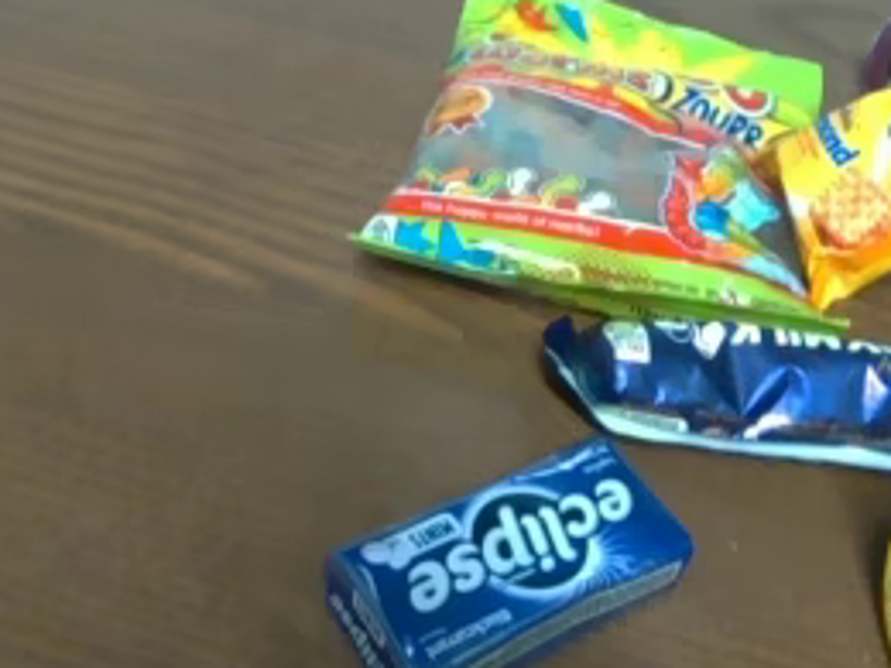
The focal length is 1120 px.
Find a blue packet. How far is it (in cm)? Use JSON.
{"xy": [731, 388], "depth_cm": 29.8}
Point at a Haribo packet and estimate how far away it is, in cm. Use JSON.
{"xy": [580, 196], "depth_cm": 33.8}
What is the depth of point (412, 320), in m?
0.329
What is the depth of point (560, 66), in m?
0.394
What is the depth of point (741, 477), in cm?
30.5
